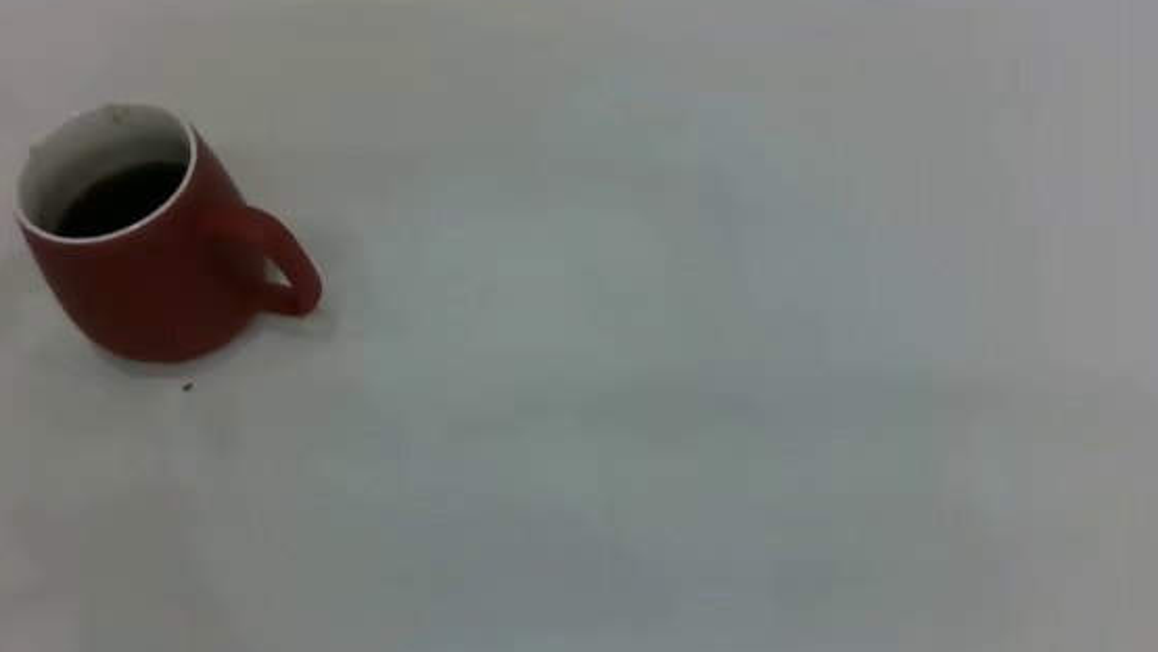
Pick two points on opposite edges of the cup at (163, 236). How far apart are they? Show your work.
Actual size ≈ 9.6 cm
Opposite edges: (72, 320), (229, 176)
Size in pixels = √((229 − 72)² + (320 − 176)²) = 213 px
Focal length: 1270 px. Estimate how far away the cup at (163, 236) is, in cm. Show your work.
Depth = focal length × actual size / size in pixels = 1270 × 9.6 / 213 = 57.2 cm
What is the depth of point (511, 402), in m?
0.57
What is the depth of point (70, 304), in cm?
56.3
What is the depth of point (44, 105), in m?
0.68
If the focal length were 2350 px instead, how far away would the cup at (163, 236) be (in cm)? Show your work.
Depth = focal length × actual size / size in pixels = 2350 × 9.6 / 213 = 105.9 cm
